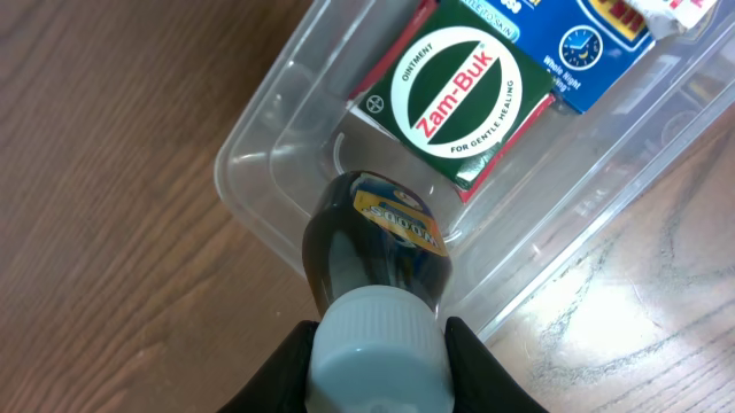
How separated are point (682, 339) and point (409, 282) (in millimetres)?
230

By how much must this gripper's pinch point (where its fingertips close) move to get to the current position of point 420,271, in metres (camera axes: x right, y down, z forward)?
(0.016, -0.015, 0.013)

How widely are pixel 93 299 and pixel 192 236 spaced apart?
0.11 meters

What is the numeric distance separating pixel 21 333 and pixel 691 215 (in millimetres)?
514

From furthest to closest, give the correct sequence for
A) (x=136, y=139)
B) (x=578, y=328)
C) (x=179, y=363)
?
(x=179, y=363) > (x=136, y=139) > (x=578, y=328)

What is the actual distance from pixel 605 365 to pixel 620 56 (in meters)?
0.19

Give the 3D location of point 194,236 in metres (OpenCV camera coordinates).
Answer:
(-0.130, 0.022, 0.275)

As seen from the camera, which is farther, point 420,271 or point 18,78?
point 18,78

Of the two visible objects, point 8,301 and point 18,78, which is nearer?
point 18,78

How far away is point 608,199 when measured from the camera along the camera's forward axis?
0.726 feet

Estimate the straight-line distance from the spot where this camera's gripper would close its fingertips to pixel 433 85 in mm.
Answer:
114

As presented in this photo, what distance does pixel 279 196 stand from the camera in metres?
0.26

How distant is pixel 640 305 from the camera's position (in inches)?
9.00

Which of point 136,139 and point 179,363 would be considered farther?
point 179,363

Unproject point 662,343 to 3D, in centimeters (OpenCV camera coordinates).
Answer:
(18.2, 8.5, 23.0)

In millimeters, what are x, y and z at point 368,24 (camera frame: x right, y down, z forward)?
(-1, -112, 227)

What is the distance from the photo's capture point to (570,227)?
22.8cm

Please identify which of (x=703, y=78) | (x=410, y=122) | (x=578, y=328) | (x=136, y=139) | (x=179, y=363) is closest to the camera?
(x=410, y=122)

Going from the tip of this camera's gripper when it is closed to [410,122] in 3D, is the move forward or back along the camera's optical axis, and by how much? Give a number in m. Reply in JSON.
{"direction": "forward", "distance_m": 0.071}

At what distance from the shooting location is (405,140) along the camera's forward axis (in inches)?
6.60

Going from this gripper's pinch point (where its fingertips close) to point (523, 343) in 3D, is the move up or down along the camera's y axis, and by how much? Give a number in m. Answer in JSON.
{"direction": "down", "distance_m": 0.056}

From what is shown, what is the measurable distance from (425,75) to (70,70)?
270 mm

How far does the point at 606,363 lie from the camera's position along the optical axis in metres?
0.24

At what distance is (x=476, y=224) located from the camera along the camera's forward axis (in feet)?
0.78

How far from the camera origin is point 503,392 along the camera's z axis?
2.32 inches

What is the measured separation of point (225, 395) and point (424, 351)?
11.06 inches

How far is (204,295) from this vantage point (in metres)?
0.28
